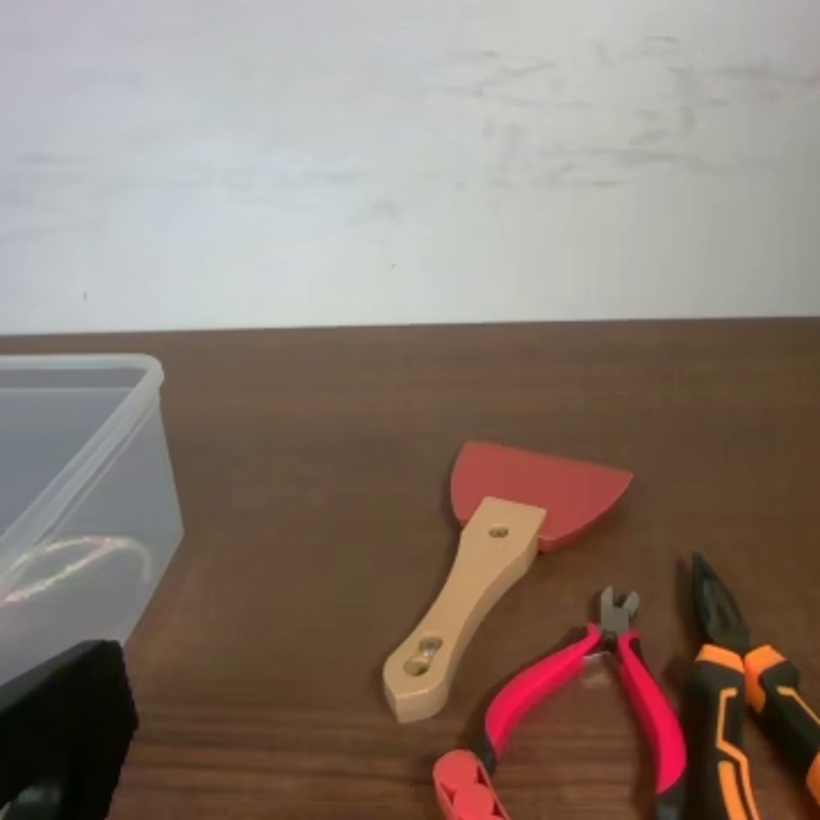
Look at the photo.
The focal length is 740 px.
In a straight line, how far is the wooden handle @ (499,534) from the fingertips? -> 275mm
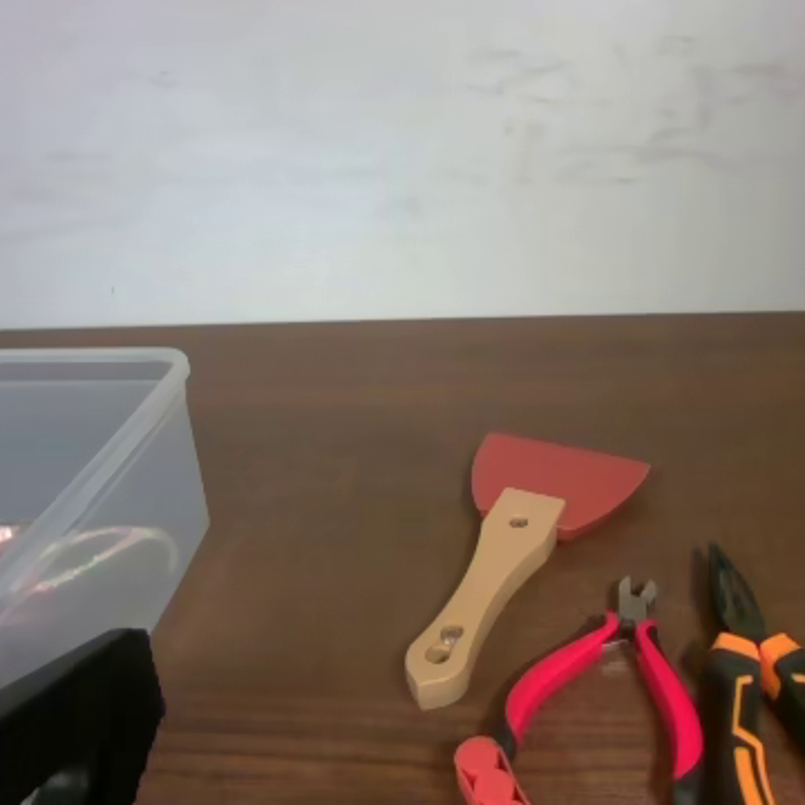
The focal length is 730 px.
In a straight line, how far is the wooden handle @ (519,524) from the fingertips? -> 275mm
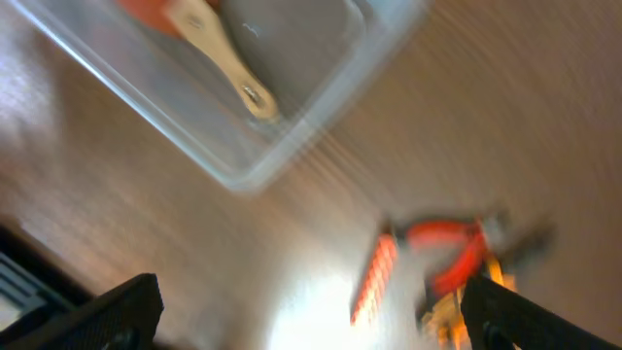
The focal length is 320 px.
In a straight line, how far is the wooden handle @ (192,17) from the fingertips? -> 274mm
